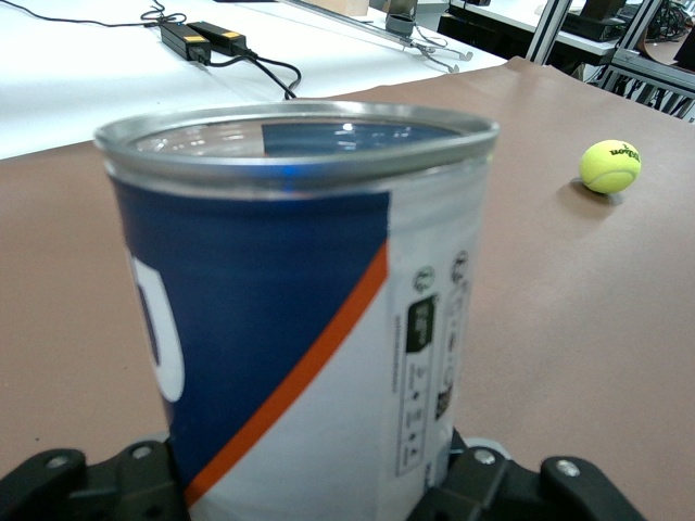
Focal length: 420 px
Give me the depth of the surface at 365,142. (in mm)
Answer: The surface at 365,142 sits about 126 mm away.
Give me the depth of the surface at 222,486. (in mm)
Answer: The surface at 222,486 sits about 90 mm away.
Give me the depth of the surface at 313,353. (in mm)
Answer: The surface at 313,353 sits about 77 mm away.
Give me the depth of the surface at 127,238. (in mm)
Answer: The surface at 127,238 sits about 80 mm away.
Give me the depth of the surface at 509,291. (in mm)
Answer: The surface at 509,291 sits about 377 mm away.
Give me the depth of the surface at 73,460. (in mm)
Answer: The surface at 73,460 sits about 106 mm away.
